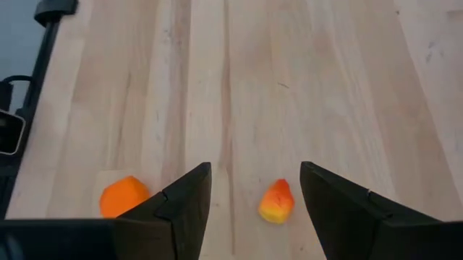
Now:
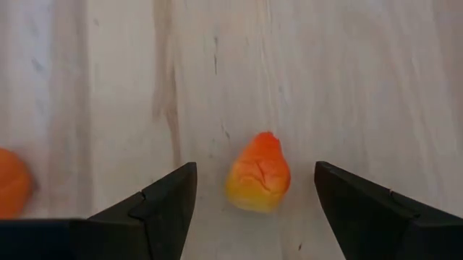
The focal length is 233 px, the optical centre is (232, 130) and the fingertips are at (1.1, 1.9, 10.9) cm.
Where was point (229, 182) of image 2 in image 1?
[262, 204]
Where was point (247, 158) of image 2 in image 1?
[271, 192]
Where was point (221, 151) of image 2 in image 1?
[256, 189]
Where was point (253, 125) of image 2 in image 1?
[274, 175]
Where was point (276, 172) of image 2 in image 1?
[286, 200]
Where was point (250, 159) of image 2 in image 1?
[273, 193]
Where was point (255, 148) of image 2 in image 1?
[275, 187]
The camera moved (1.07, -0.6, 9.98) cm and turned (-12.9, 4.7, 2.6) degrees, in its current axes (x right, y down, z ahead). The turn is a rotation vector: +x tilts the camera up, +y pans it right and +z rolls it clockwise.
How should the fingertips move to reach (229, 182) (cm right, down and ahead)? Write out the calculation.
Same point in image 1: (262, 204)
Lens distortion: small
Corrected for the turn = (262, 204) rotated by (12.9, -4.7, -2.6) degrees = (244, 148)
Shift in y = 148 - 182 = -34 px
Pixels from centre = 148 - 130 = 18 px
Depth = (focal length · move down - pixels from centre · move ahead) / shift = (233 · (-0.6) - 18 · 9.98) / (-34) = (-139.8 - 179.64) / (-34) = -319.44 / (-34) = 9.4 cm
Right of the camera = (x - centre x) · depth / focal length = (229 - 232) · 9.4 / 233 = -0.1 cm
Down from the camera = (y - centre y) · depth / focal length = (182 - 130) · 9.4 / 233 = 2.1 cm
From the fingertips = (right, down, depth) - fingertips = (-0.1, 2.1, 9.4) - (1.1, 1.9, 10.9) = (-1.2, 0.2, -1.5) cm
Is that point where the fingertips would close? yes
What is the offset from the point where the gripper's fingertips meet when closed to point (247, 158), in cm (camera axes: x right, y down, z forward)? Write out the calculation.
Same point in image 1: (271, 192)
Lens distortion: small
Corrected for the turn = (271, 192) rotated by (12.9, -4.7, -2.6) degrees = (252, 136)
Shift in y = 136 - 158 = -22 px
Pixels from centre = 136 - 130 = 6 px
Depth = (focal length · move down - pixels from centre · move ahead) / shift = (233 · (-0.6) - 6 · 9.98) / (-22) = (-139.8 - 59.88) / (-22) = -199.68 / (-22) = 9.1 cm
Right of the camera = (x - centre x) · depth / focal length = (247 - 232) · 9.1 / 233 = 0.6 cm
Down from the camera = (y - centre y) · depth / focal length = (158 - 130) · 9.1 / 233 = 1.1 cm
From the fingertips = (right, down, depth) - fingertips = (0.6, 1.1, 9.1) - (1.1, 1.9, 10.9) = (-0.5, -0.8, -1.8) cm
Is that point where the fingertips would close? maybe
